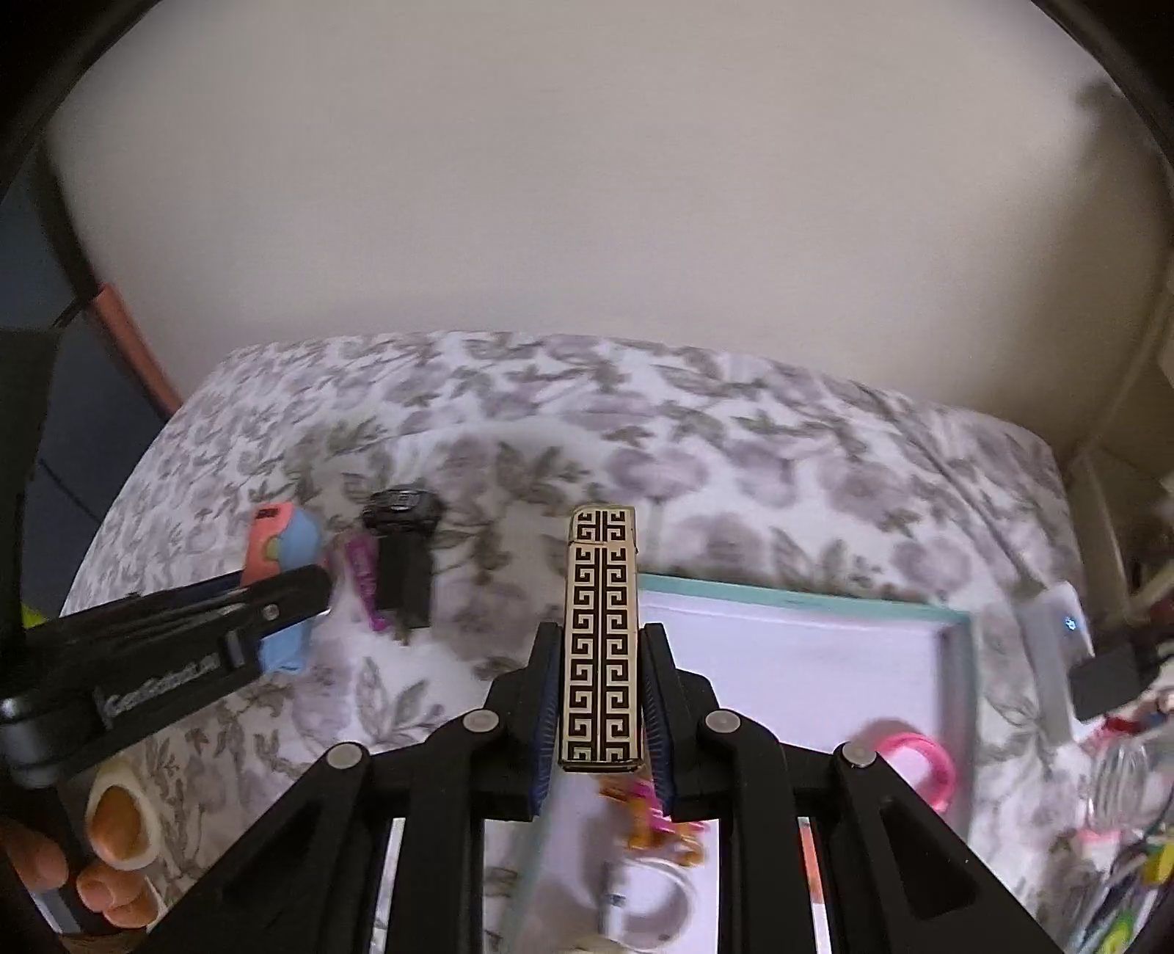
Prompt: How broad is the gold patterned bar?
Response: ~1.9 cm.

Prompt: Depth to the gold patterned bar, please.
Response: ~10.6 cm.

